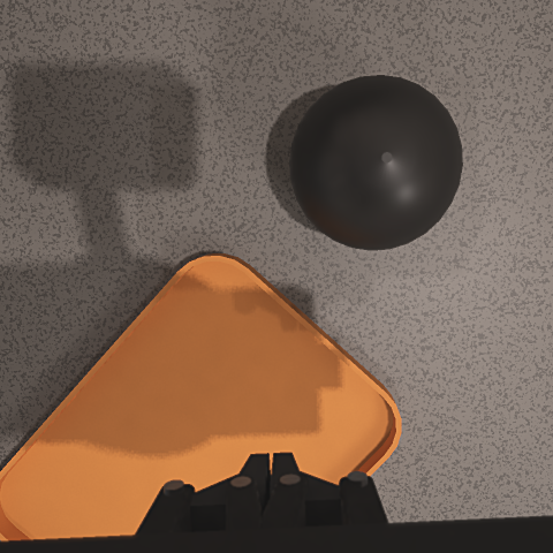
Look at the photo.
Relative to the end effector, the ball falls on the right.
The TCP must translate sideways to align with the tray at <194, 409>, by four centimetres to the left.
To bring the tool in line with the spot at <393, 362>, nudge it right.
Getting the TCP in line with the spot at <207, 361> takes three centimetres to the left and two centimetres up.
